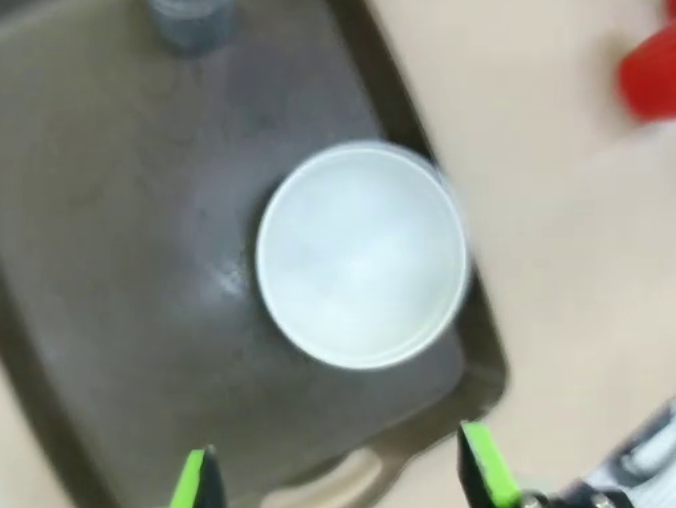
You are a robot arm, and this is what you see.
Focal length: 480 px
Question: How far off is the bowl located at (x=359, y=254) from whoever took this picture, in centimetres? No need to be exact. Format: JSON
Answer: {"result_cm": 28}

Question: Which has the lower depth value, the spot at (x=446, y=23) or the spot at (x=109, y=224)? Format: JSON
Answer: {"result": "spot at (x=109, y=224)"}

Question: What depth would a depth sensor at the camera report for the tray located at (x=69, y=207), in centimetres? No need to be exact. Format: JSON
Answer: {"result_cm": 25}

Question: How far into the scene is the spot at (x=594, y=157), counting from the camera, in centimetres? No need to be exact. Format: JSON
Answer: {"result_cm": 35}

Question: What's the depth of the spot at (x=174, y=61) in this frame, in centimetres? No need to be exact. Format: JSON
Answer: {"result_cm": 26}

